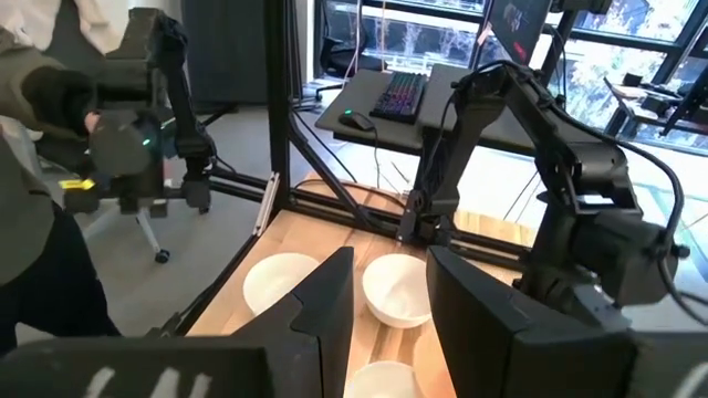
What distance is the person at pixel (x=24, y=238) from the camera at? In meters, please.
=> Approximately 0.748 metres
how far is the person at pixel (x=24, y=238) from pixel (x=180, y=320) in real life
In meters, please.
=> Approximately 0.422 metres
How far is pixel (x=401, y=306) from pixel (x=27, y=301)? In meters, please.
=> Approximately 0.855 metres
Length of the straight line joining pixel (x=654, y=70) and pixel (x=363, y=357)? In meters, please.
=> Approximately 4.328 metres
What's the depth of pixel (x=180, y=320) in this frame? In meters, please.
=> Approximately 0.643 metres
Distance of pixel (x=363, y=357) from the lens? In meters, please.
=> Approximately 0.631 metres
